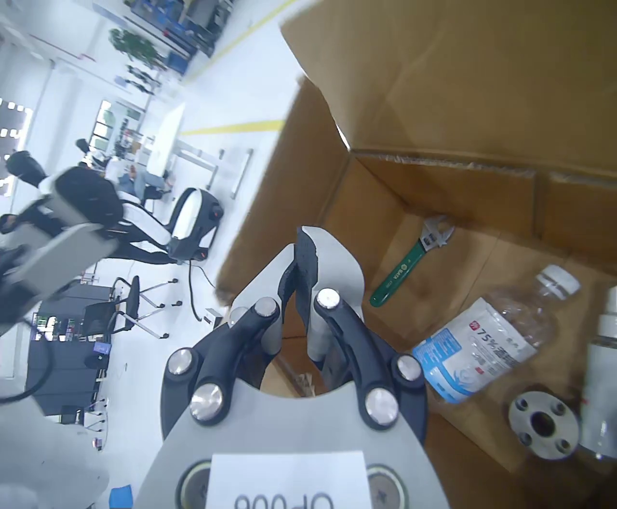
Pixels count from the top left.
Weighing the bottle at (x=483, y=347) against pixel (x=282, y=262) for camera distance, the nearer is pixel (x=282, y=262).
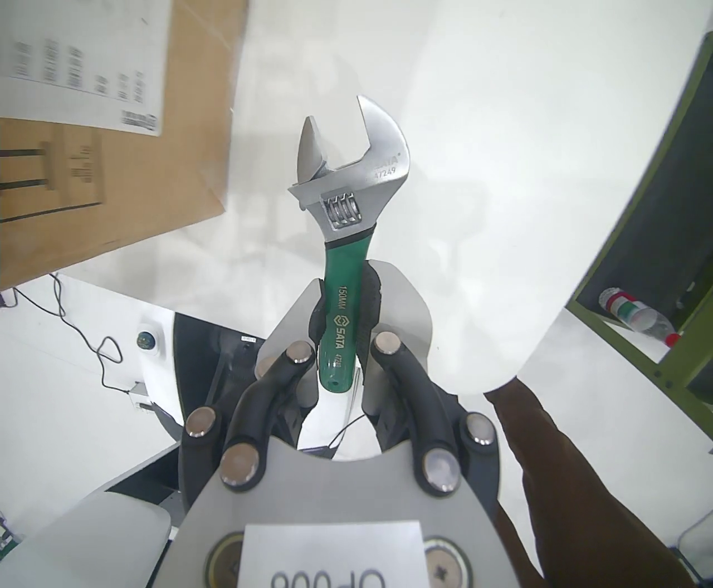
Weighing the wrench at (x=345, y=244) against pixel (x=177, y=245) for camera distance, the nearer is the wrench at (x=345, y=244).
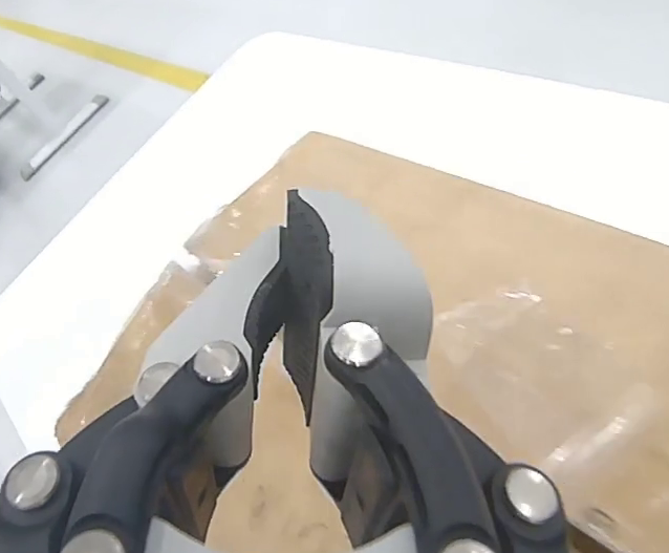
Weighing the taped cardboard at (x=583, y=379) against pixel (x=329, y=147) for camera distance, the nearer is the taped cardboard at (x=583, y=379).
